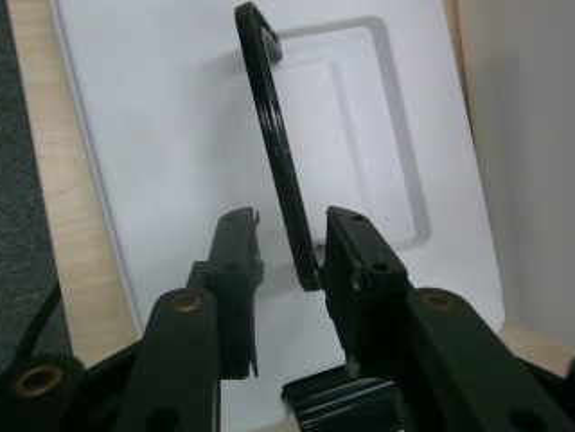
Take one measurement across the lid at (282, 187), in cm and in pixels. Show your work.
Actual size ~ 18.0 cm
Edges: (110, 225), (472, 147)
Size in pixels = sqrt((472 - 110)**2 + (225 - 147)**2) = 370 px
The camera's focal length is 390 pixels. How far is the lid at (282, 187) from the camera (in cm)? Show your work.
Depth = focal length * actual size / size in pixels = 390 * 18.0 / 370 = 19.0 cm
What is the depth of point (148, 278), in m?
0.173
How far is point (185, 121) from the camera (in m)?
0.175
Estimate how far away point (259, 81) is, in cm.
12.3
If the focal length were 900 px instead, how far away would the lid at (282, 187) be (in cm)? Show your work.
Depth = focal length * actual size / size in pixels = 900 * 18.0 / 370 = 43.8 cm
